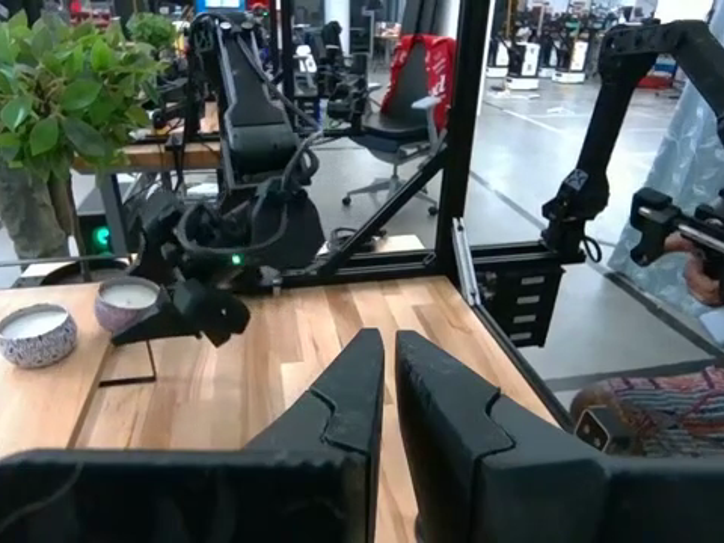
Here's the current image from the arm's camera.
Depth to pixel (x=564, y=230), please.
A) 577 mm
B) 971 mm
B) 971 mm
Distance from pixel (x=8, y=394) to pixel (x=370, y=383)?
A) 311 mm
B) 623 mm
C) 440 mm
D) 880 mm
C) 440 mm
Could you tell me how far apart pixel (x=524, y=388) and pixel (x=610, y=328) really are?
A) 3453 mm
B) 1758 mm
B) 1758 mm
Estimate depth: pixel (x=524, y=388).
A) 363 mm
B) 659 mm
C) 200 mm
B) 659 mm
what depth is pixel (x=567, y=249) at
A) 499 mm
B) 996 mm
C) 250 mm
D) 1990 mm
B) 996 mm
